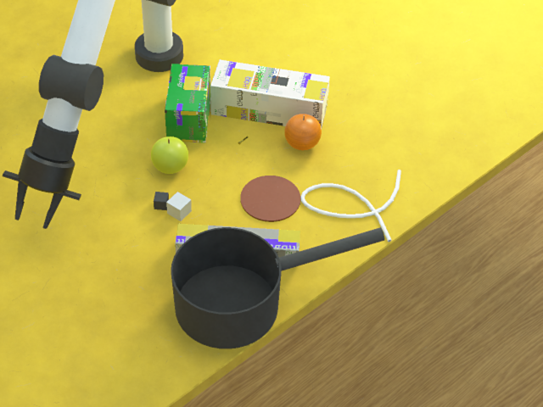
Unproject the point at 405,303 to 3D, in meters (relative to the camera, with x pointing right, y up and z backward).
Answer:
(0.336, -0.253, -3.036)

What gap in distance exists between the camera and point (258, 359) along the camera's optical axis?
2.917 meters

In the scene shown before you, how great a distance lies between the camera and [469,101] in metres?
2.250

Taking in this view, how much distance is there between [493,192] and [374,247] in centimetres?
135.5

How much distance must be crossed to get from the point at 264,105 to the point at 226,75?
88 mm

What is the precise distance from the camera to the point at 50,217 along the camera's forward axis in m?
1.914

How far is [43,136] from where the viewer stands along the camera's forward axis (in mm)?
1850

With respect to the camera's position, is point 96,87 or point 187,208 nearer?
point 96,87

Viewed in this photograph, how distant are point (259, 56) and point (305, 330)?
89.3 centimetres

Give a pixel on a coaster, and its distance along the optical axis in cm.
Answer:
(270, 198), 207.4 cm

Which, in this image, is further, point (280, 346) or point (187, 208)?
point (280, 346)

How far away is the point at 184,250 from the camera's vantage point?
1.895m

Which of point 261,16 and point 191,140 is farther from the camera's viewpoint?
point 261,16

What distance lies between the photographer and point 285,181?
6.897 feet

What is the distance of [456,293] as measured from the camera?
3.060 m

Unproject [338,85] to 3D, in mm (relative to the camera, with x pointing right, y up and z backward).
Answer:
(127, 223, -2272)

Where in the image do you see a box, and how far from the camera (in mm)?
(188, 103), 2118 mm

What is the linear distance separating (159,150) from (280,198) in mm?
223

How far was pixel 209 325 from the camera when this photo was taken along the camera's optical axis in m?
1.827
